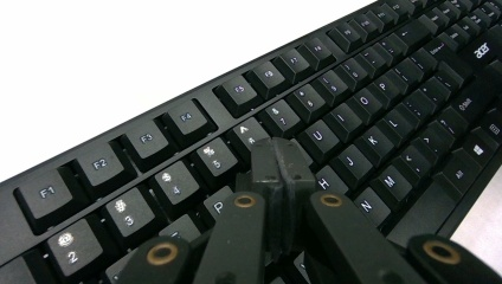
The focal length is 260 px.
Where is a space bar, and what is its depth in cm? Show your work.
Position in the image: (423, 220)
Opposite edges: (409, 208), (436, 231)
Apparent size = √((436 - 409)² + (231 - 208)²) = 35 px
Actual size ≈ 1.6 cm
Depth = focal length · actual size / apparent size = 260 · 1.6 / 35 = 11.9 cm
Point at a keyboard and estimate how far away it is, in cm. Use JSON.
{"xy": [365, 91], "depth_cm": 14.1}
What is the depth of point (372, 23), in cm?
16.7
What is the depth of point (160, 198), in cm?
9.8
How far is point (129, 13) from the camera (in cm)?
16.3
